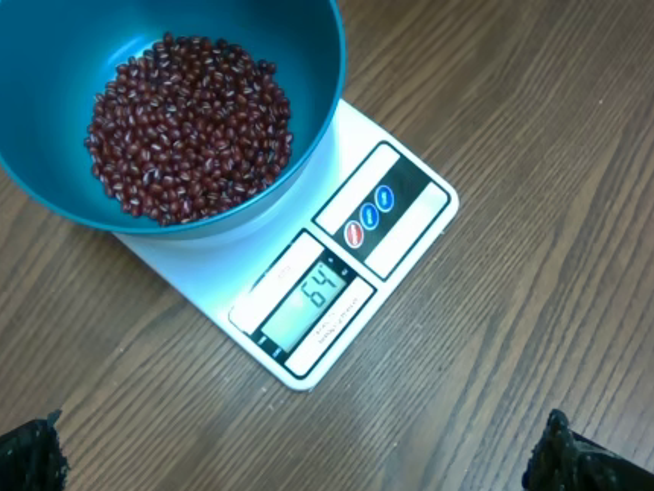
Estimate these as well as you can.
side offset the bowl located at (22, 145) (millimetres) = left: 133
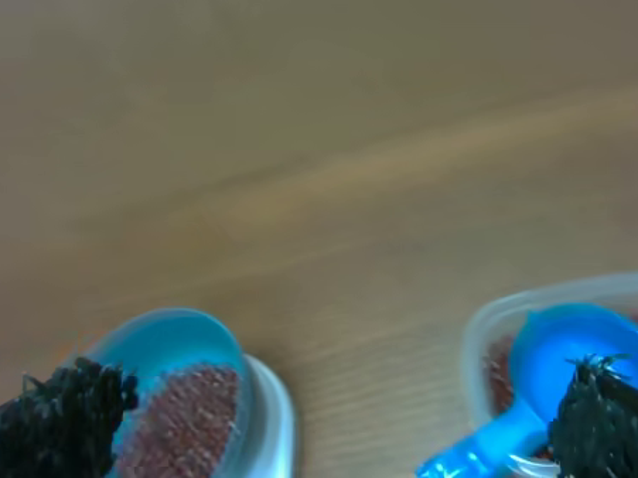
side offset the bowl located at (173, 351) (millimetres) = left: 152
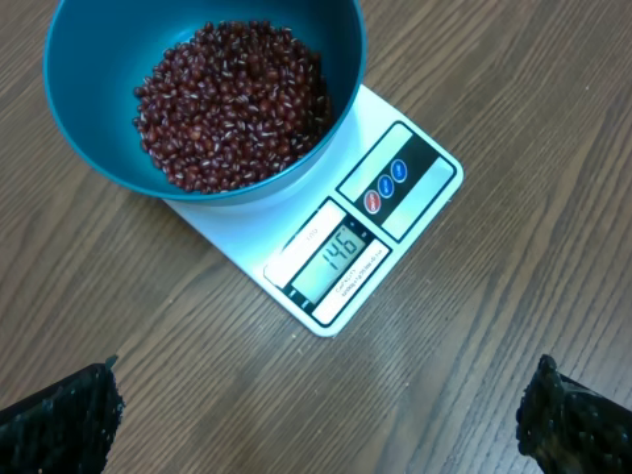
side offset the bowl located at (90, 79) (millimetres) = left: 138
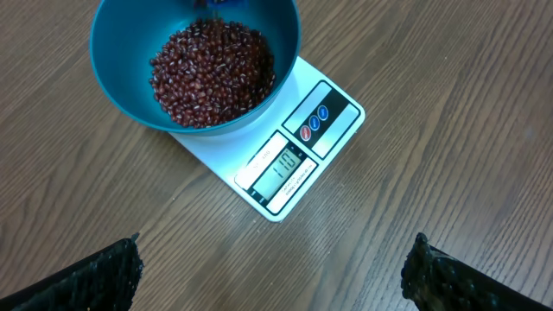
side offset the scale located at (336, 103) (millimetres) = right: 62
